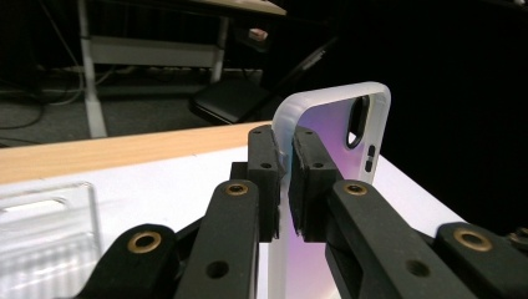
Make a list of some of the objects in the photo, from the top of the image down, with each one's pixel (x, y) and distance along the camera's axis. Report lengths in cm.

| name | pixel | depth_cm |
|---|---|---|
| white metal desk | [95, 49] | 142.1 |
| black chair | [237, 100] | 111.2 |
| clear plastic tray | [50, 244] | 27.4 |

